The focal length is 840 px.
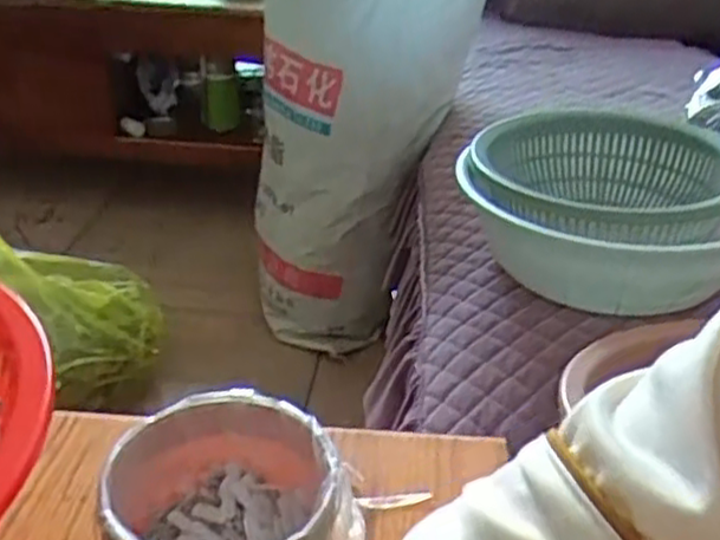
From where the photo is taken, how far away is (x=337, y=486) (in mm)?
414

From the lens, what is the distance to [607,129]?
98.9cm

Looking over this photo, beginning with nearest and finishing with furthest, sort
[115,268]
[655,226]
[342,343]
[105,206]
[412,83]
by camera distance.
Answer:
[655,226], [412,83], [115,268], [342,343], [105,206]

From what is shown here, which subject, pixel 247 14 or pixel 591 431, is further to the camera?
pixel 247 14

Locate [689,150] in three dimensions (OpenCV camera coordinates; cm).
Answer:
(40.5, -14.7, 102.7)

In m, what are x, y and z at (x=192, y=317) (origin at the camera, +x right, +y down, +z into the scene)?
(-0.311, 0.087, 1.562)

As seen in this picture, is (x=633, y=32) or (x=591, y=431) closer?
(x=591, y=431)

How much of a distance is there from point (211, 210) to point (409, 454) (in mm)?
1418

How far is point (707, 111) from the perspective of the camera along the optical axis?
1.065 meters

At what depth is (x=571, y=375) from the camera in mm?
655

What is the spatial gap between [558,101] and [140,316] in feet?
2.481

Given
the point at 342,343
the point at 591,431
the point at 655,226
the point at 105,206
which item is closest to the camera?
the point at 591,431

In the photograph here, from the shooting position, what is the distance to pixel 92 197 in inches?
73.86

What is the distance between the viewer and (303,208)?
4.502 ft

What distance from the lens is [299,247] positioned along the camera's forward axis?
4.646 feet

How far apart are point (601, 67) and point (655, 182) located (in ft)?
1.484

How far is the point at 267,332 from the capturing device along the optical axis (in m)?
1.515

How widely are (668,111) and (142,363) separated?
35.20 inches

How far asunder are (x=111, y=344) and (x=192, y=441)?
2.715 ft

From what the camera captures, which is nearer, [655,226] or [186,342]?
[655,226]

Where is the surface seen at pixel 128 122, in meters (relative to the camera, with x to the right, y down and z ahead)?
(-0.498, -0.318, 1.801)

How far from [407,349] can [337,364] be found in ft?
2.120

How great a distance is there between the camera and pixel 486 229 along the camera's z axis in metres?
0.987
